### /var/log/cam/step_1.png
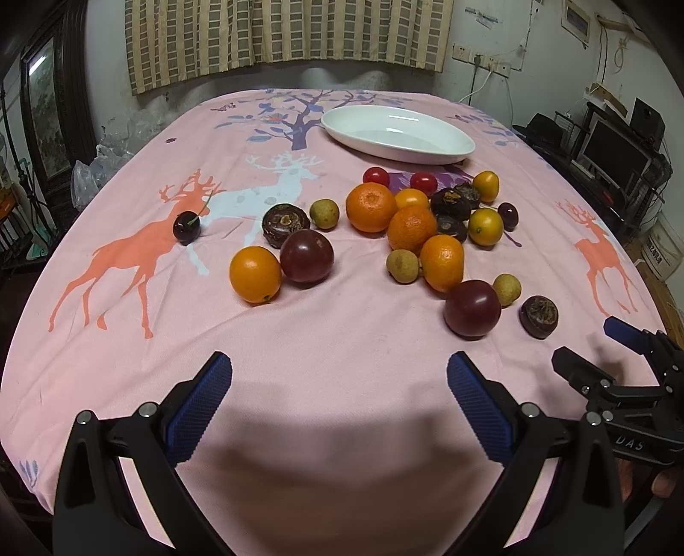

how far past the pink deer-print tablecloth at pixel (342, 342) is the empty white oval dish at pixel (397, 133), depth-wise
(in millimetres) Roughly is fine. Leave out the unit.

245

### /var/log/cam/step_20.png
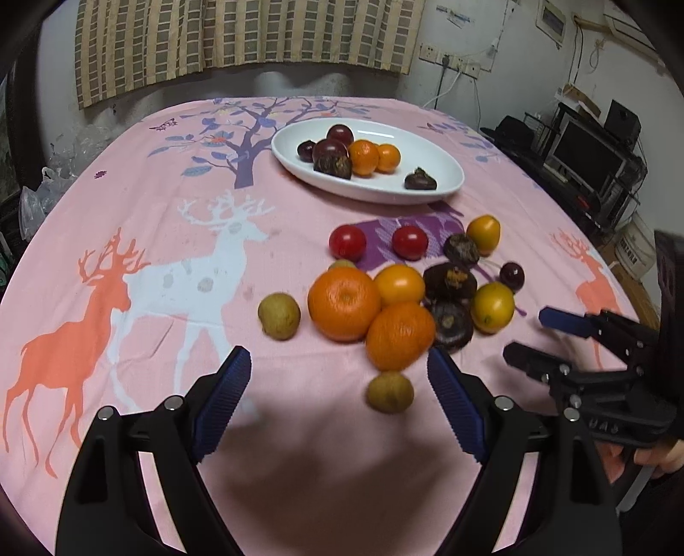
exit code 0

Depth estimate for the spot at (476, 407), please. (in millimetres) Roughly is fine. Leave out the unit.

70

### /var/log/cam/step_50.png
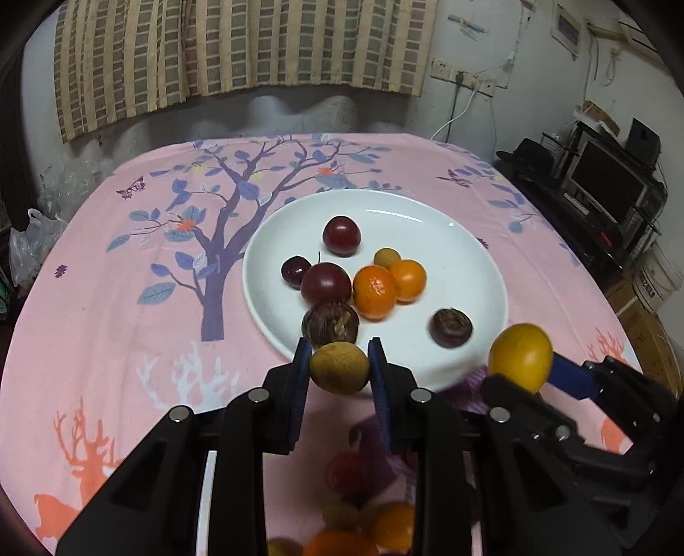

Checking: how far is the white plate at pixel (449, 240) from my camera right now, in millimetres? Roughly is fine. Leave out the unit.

295

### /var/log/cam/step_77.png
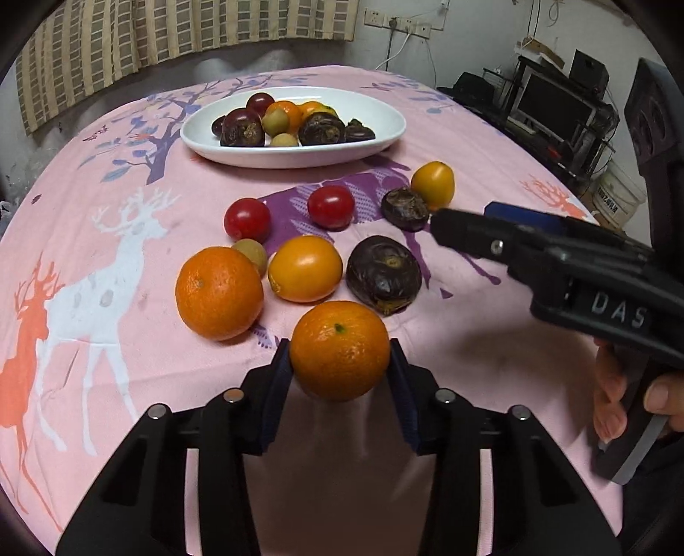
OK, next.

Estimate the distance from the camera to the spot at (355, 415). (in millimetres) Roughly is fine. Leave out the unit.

110

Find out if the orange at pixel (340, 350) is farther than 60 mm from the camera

yep

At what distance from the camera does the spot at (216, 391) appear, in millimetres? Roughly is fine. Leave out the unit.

109

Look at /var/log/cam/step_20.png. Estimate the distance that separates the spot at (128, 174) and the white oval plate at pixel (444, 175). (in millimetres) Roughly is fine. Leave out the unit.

460

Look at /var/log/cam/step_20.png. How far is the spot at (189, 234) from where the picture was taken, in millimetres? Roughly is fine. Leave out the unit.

215

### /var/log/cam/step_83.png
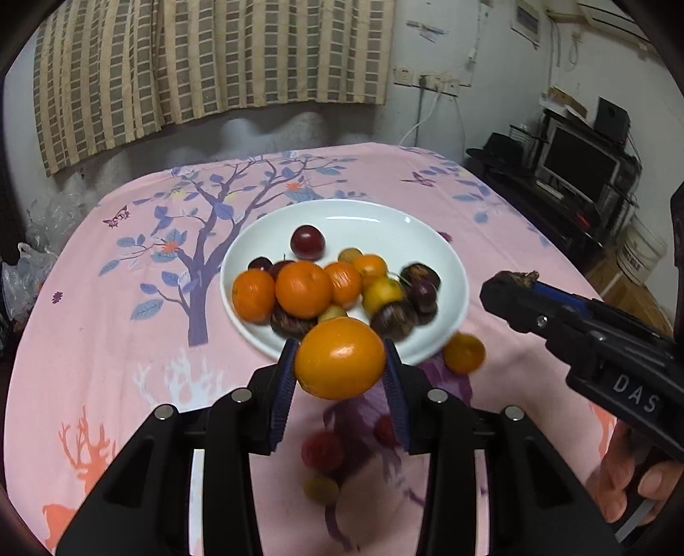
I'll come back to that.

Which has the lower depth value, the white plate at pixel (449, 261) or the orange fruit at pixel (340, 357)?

orange fruit

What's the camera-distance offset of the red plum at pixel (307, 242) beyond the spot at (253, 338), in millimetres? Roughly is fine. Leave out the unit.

91

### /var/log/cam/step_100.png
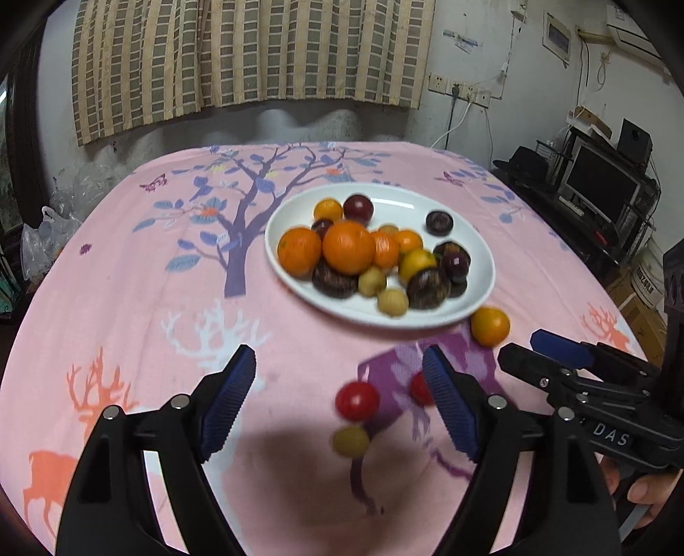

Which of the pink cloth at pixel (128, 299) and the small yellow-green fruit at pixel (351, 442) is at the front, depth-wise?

small yellow-green fruit

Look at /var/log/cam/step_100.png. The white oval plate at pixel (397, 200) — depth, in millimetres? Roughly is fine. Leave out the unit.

363

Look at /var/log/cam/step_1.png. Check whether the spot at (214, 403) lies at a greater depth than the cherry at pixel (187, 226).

nope

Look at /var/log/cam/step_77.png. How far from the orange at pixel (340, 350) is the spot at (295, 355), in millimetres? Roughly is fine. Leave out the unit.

21

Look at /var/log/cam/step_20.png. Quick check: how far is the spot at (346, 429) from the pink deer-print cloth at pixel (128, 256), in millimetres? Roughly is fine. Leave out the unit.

231

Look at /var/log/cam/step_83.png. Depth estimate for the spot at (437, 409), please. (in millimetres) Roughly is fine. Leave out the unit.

70

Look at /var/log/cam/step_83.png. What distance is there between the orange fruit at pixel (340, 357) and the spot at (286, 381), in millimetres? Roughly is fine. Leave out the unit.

23

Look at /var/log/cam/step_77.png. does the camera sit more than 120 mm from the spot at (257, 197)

yep

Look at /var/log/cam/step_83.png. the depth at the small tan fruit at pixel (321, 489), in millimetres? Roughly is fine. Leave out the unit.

132

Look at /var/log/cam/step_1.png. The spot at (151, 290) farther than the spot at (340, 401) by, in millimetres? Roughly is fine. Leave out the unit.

35

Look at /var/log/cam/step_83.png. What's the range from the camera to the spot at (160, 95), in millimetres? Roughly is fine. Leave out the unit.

529

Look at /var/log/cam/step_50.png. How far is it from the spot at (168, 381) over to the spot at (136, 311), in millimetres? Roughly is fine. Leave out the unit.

89

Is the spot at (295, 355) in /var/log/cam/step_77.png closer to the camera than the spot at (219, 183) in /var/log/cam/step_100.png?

yep

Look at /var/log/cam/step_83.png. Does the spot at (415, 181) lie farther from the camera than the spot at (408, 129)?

nope

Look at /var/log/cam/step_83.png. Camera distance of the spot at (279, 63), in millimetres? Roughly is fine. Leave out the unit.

627

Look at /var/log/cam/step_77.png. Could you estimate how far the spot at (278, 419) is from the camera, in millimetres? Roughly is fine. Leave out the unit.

83

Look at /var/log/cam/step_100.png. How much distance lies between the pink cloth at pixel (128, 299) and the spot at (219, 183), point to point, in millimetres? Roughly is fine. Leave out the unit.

268

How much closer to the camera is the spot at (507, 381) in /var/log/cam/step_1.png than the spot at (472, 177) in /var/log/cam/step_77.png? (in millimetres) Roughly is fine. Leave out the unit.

97

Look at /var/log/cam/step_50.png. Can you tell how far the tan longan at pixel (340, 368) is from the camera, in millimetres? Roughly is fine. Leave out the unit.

105

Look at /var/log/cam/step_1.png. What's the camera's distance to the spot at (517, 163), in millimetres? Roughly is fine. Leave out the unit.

392

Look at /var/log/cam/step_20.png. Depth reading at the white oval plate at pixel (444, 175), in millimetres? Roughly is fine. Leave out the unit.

325

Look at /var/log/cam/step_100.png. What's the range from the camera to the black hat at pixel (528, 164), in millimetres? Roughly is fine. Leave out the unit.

867

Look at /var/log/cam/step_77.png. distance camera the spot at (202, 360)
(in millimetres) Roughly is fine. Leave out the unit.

118

